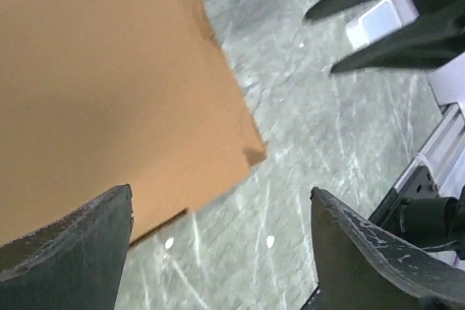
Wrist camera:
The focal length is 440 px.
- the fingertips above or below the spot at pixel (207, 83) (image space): below
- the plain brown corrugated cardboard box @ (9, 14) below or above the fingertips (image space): above
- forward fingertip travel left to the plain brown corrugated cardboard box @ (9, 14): 11 centimetres
